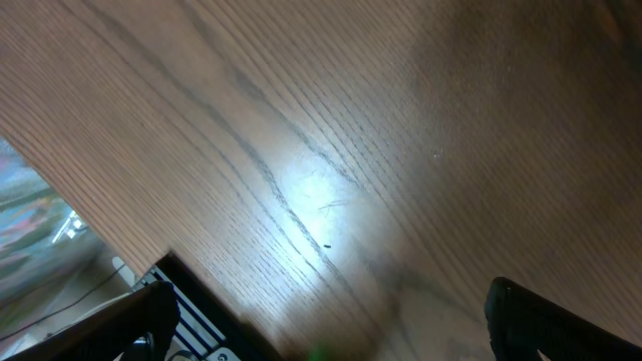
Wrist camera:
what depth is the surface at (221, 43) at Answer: 0.256 metres.
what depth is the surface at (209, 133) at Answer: 0.283 metres.
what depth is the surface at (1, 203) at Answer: 0.760 metres.
